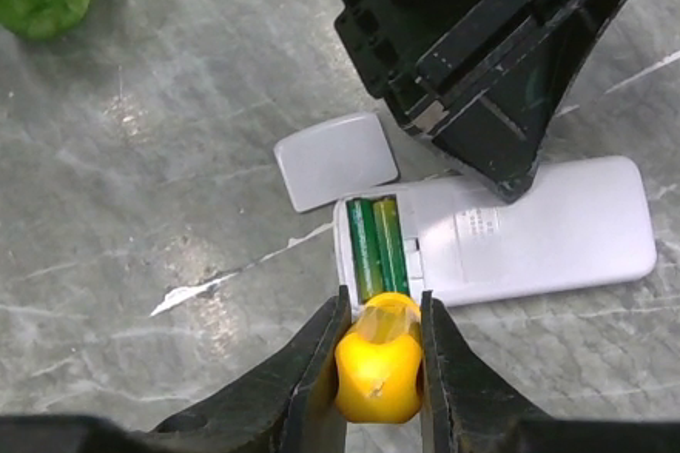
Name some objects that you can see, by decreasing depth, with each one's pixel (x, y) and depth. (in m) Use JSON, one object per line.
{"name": "green battery", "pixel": [360, 211], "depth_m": 0.257}
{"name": "green battery", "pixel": [386, 213], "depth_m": 0.257}

